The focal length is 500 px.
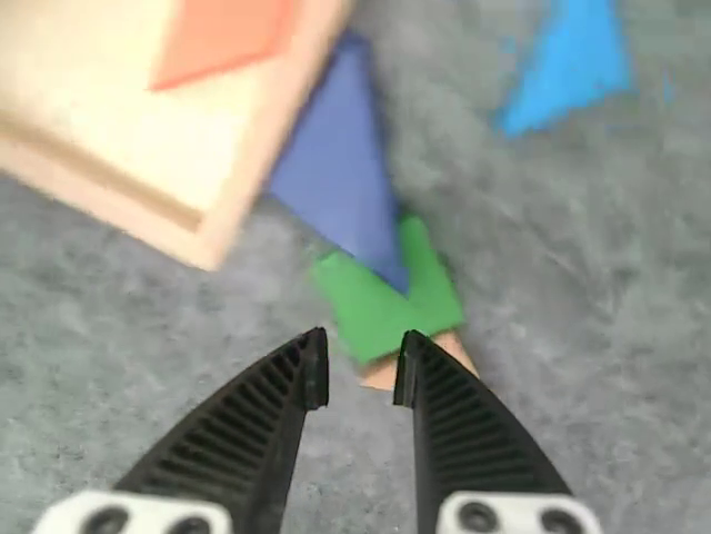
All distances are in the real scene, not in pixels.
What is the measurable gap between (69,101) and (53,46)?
0.01m

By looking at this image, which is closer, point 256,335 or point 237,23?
point 237,23

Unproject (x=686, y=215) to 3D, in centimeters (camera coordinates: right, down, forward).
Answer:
(9.3, -1.5, 14.7)

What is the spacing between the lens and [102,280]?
0.510 ft

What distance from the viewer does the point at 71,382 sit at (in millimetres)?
169

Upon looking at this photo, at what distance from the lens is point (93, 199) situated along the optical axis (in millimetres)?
137

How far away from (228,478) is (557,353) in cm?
11.9

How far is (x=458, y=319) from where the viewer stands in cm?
15.0

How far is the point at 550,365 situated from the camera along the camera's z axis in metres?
0.17

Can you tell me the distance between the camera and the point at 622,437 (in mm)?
177

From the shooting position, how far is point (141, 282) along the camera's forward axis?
156 millimetres

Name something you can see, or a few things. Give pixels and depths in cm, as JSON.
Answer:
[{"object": "purple triangle", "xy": [333, 168], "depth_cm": 13.2}]

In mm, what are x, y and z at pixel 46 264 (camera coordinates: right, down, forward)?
(-98, -1, 153)

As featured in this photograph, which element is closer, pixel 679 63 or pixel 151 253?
pixel 679 63

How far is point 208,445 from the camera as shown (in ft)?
0.29

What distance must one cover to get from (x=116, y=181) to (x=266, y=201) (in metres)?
0.04

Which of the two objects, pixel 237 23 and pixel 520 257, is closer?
pixel 237 23

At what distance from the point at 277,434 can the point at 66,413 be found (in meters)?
0.12
